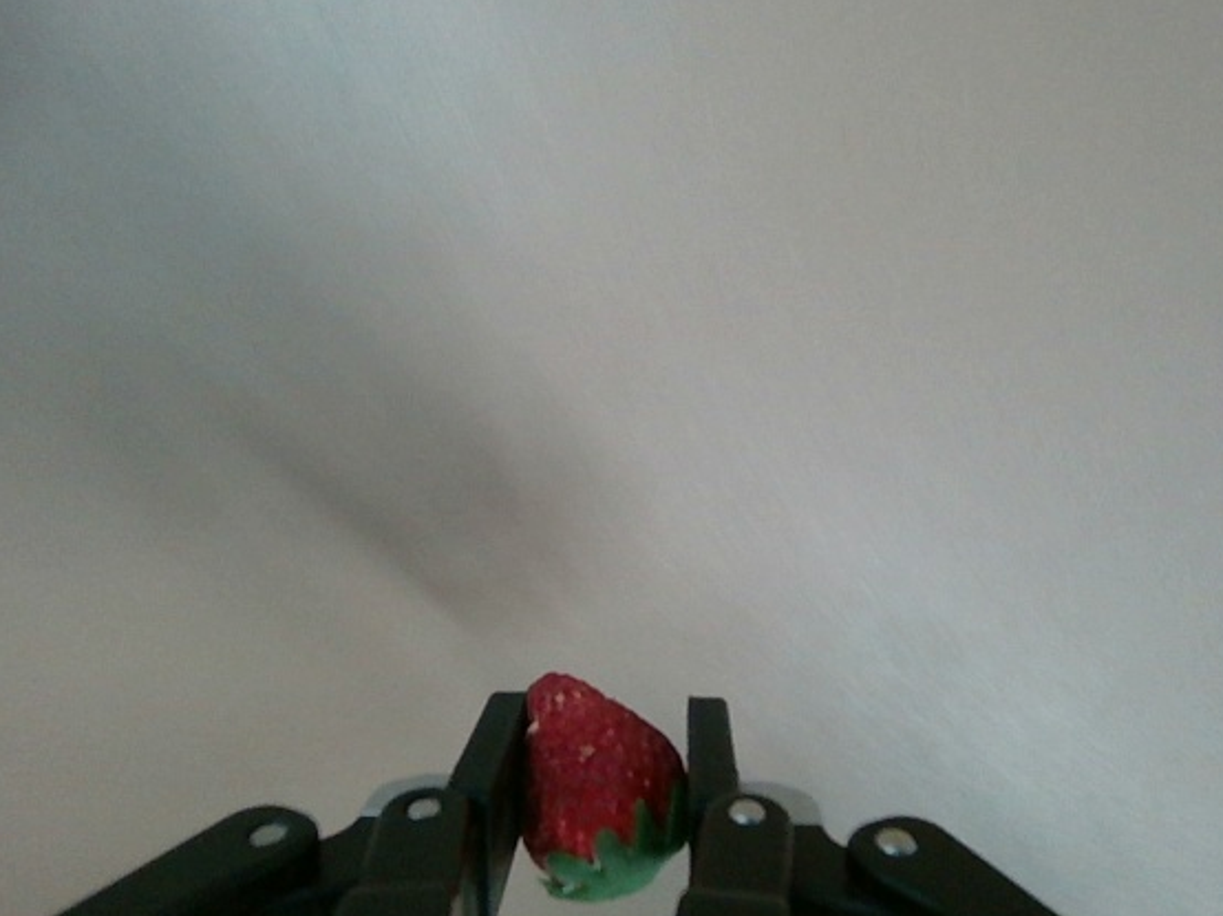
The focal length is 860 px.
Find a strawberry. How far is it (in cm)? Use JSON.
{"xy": [605, 778], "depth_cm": 13.1}
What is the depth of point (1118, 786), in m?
0.244
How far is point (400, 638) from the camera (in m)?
0.227
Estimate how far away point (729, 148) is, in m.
0.221
